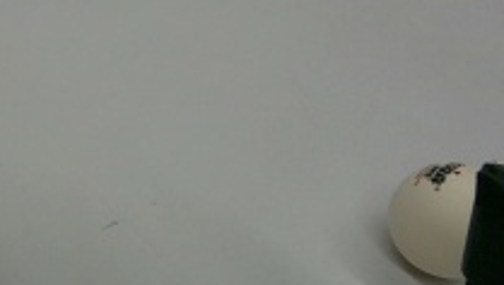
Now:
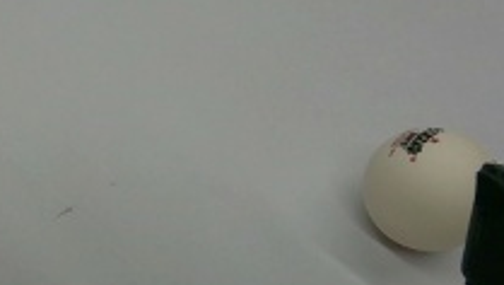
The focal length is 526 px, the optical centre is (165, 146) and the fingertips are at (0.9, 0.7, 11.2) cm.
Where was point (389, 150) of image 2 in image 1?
[414, 181]
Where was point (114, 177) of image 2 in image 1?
[155, 197]
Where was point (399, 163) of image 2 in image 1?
[423, 193]
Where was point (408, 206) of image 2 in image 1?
[432, 232]
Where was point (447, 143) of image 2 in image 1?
[469, 175]
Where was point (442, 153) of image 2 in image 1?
[464, 183]
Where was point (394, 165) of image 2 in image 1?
[418, 194]
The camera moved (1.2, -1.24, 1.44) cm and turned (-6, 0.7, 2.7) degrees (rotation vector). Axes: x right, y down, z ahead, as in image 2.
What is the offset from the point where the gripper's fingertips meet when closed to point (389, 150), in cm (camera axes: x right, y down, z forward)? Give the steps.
Same point in image 1: (414, 181)
Lens distortion: small
With the camera's turn undone = (414, 181) rotated by (6, -0.7, -2.7) degrees = (406, 114)
Shift in y = 114 - 150 = -36 px
Pixels from centre = 114 - 146 = -32 px
Depth = (focal length · move down - pixels from centre · move ahead) / shift = (526 · (-1.24) - (-32) · 1.44) / (-36) = (-652.24 - (-46.08)) / (-36) = -606.16 / (-36) = 16.8 cm
Right of the camera = (x - centre x) · depth / focal length = (389 - 165) · 16.8 / 526 = 7.2 cm
Down from the camera = (y - centre y) · depth / focal length = (150 - 146) · 16.8 / 526 = 0.1 cm
From the fingertips = (right, down, depth) - fingertips = (7.2, 0.1, 16.8) - (0.9, 0.7, 11.2) = (6.3, -0.6, 5.6) cm
If I closed now, would that point be between the fingertips? no
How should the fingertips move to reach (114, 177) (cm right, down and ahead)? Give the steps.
Same point in image 1: (155, 197)
Lens distortion: small
With the camera's turn undone = (155, 197) rotated by (6, -0.7, -2.7) degrees = (150, 142)
Shift in x = 150 - 114 = 36 px
Pixels from centre = 150 - 165 = -15 px
Depth = (focal length · move right - pixels from centre · move ahead) / shift = (526 · 1.2 - (-15) · 1.44) / 36 = (631.2 - (-21.6)) / 36 = 652.8 / 36 = 18.1 cm
Right of the camera = (x - centre x) · depth / focal length = (114 - 165) · 18.1 / 526 = -1.8 cm
Down from the camera = (y - centre y) · depth / focal length = (177 - 146) · 18.1 / 526 = 1.1 cm
From the fingertips = (right, down, depth) - fingertips = (-1.8, 1.1, 18.1) - (0.9, 0.7, 11.2) = (-2.7, 0.4, 6.9) cm
If I closed now, would that point be between the fingertips? no
